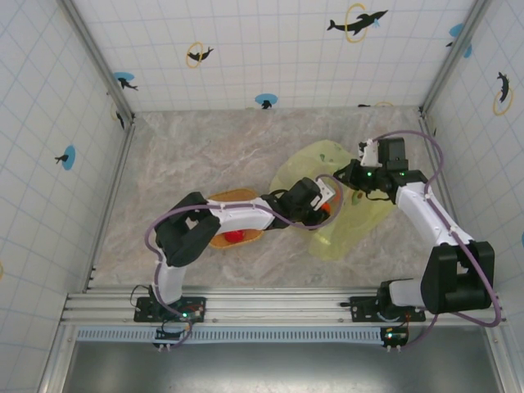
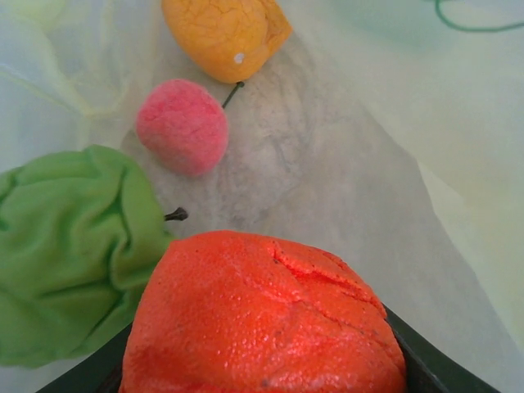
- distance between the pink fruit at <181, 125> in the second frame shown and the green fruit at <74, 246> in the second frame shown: 6.7 cm
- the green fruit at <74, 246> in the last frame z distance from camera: 8.6 cm
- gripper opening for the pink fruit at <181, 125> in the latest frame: 4.2 cm
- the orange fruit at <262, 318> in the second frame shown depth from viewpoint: 6.3 cm
